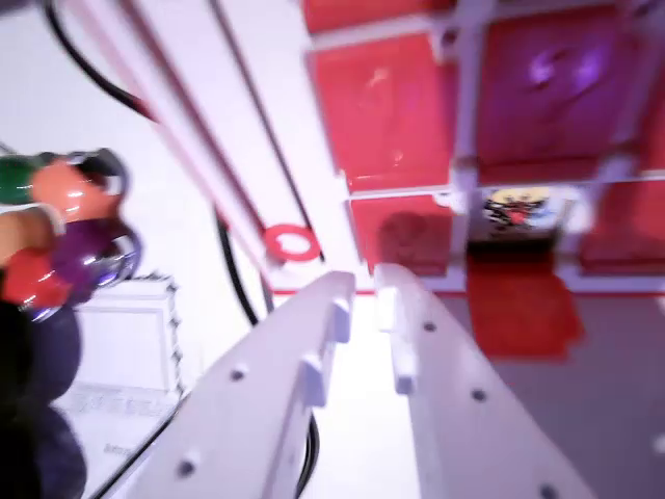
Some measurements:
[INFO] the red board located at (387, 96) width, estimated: 27 millimetres
